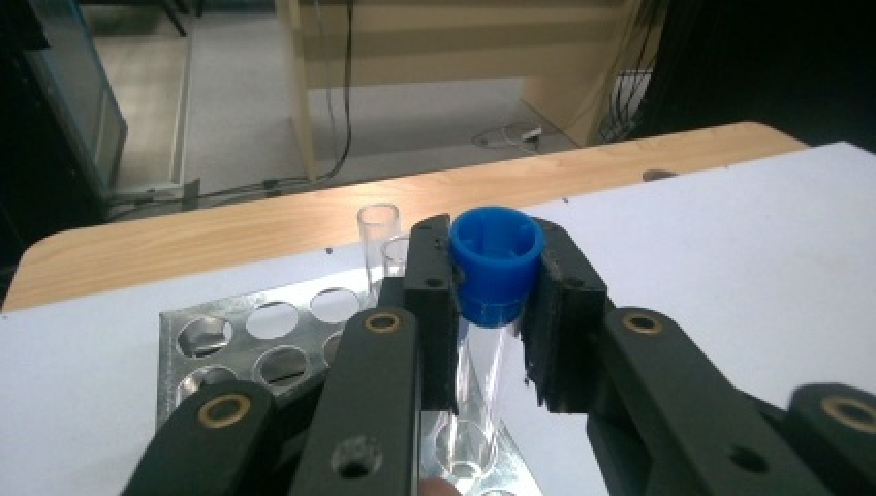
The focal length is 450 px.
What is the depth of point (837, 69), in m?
1.001
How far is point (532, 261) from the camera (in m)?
0.091
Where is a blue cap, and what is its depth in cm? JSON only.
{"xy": [496, 236], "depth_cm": 11.0}
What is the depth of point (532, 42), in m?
1.564
